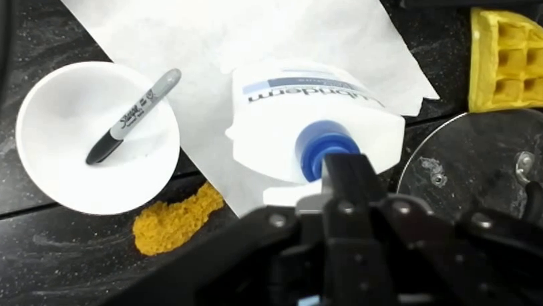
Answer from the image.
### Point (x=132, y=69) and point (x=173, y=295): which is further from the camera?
point (x=132, y=69)

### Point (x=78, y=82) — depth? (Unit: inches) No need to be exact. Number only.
14

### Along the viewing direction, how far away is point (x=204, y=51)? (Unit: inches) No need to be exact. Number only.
15

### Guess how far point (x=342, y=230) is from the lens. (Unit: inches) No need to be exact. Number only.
5

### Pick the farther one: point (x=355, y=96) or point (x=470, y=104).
point (x=470, y=104)

